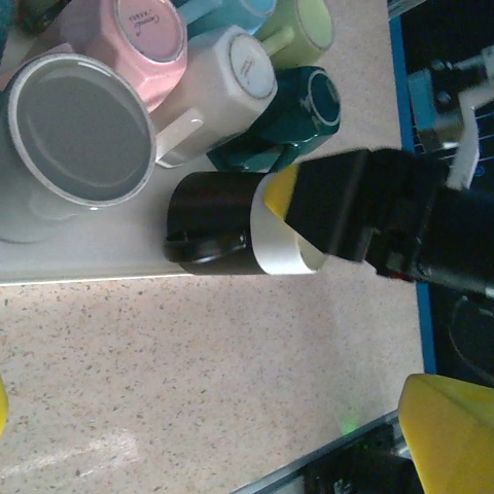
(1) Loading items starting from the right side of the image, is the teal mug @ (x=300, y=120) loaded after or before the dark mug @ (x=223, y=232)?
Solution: Before.
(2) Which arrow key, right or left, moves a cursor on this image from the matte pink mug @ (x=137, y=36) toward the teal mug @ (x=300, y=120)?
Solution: Right.
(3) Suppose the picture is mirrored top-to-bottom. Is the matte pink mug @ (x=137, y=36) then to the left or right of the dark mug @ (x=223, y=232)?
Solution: Left.
